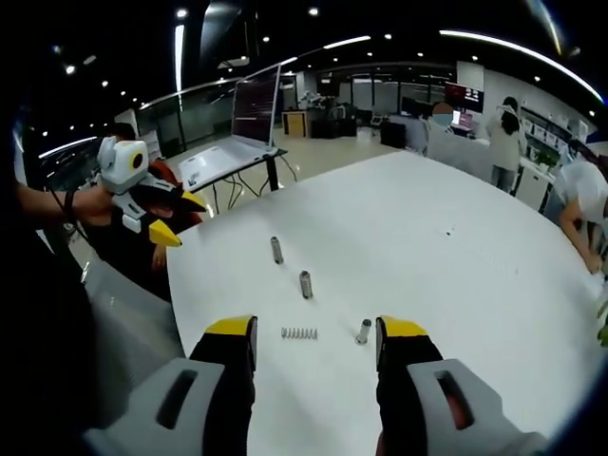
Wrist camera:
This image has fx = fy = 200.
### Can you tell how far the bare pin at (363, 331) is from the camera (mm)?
around 219 mm

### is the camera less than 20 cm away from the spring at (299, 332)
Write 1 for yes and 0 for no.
0

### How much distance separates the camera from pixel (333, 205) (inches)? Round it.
around 21 in

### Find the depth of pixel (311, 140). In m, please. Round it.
around 4.66 m

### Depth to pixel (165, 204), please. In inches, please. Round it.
around 10 in

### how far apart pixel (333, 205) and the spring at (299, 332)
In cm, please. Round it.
around 36 cm

